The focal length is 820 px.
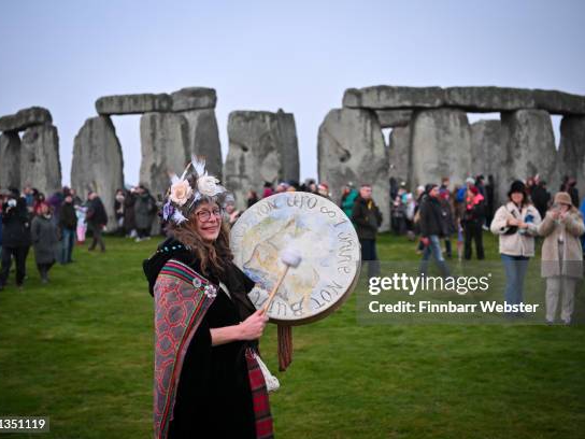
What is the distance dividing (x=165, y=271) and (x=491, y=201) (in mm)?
22538

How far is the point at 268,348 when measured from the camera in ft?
31.1

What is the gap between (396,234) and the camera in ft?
79.2

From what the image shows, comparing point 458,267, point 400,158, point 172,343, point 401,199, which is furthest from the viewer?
point 400,158

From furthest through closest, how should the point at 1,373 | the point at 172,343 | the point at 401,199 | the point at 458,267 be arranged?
1. the point at 401,199
2. the point at 458,267
3. the point at 1,373
4. the point at 172,343

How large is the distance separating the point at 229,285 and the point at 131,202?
2101 cm

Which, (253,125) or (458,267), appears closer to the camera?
(458,267)

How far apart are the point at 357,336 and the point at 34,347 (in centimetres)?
386

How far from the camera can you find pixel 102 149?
91.9ft

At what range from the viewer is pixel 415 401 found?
7.13 m

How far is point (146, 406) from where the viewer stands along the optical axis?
7171 millimetres

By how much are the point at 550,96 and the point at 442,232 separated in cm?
1403

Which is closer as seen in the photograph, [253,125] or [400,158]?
[253,125]

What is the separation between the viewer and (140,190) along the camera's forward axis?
80.0 feet

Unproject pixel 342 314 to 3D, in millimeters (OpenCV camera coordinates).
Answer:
(715, 1361, 11668)

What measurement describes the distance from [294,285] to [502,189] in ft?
71.5

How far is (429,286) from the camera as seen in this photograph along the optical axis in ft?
44.2

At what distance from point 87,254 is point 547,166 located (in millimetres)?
14187

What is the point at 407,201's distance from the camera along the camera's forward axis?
76.3ft

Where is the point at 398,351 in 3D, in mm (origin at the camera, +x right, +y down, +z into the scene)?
(1188, 1478, 9150)

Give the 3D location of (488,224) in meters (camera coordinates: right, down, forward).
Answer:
(6.07, 0.15, 25.20)

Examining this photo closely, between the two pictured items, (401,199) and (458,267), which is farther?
(401,199)

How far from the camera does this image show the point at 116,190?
90.1 feet
